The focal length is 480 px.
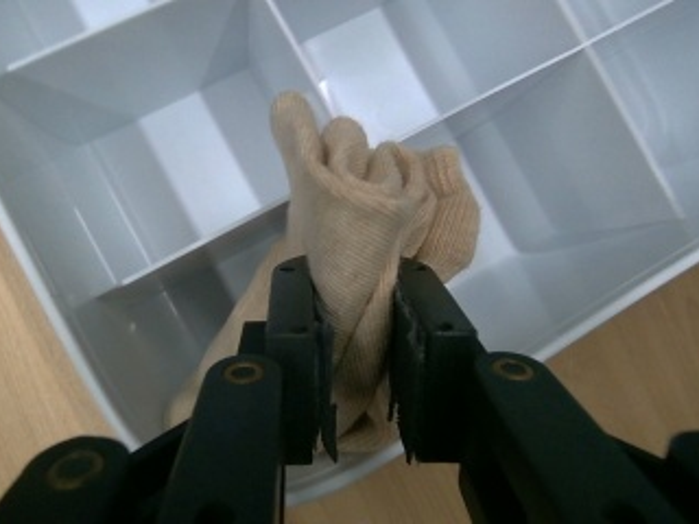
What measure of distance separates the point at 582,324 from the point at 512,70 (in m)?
0.10

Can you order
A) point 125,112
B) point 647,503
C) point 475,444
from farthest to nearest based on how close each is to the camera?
point 125,112 → point 475,444 → point 647,503

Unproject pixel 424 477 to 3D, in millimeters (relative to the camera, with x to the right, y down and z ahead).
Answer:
(28, 82, 183)

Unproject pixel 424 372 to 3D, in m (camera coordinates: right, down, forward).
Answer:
(0.011, 0.017, 0.073)

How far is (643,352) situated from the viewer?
0.673 ft

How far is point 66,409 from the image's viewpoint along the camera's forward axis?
6.28 inches

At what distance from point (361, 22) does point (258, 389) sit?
172 millimetres

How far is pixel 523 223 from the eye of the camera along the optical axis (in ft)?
0.64

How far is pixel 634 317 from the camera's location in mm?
206

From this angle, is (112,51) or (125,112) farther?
(125,112)

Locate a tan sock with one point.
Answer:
[359, 219]

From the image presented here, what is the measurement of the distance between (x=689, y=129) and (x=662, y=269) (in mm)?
123

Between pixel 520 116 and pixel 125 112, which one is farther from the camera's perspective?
pixel 520 116

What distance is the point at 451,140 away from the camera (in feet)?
0.63

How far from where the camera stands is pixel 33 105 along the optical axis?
12.9 cm

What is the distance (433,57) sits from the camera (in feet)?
0.63

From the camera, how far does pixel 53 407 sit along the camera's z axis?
0.16 meters

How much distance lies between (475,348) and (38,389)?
158 mm
